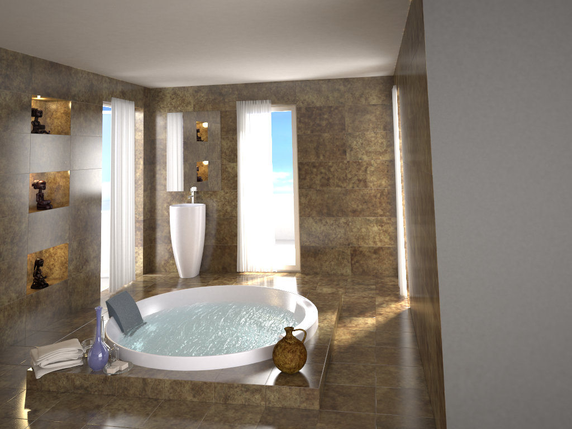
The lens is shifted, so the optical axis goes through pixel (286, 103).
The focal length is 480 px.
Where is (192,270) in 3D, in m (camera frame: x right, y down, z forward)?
(-1.18, 2.11, 6.11)

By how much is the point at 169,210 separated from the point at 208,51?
300cm

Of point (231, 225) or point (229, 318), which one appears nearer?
point (229, 318)

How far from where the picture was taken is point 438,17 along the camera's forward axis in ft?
7.89

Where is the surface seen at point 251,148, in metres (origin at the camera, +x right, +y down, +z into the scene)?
(-0.46, 0.60, 6.40)

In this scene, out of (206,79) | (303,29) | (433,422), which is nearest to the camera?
(433,422)

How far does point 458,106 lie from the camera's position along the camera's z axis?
2.35m

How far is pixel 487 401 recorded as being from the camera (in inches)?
86.7

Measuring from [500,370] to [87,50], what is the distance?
3834mm

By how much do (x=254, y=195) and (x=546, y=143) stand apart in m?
4.53

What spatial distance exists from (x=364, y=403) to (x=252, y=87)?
4.19 m

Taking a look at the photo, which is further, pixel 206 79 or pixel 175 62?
pixel 206 79

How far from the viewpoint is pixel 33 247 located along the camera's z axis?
14.3 feet

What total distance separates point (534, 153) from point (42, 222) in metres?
4.18

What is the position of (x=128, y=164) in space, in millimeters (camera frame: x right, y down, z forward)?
(-1960, 758, 5997)

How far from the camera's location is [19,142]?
4.24 m

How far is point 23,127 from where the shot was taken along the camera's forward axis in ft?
14.1

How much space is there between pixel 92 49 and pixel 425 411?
3.69 meters

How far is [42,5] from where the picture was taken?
9.79 ft

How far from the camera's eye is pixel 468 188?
230 cm

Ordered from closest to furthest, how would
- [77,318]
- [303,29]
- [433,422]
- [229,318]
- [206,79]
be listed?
[433,422]
[303,29]
[229,318]
[77,318]
[206,79]

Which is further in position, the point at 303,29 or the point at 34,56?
the point at 34,56

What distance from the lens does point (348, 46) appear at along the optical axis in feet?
14.4
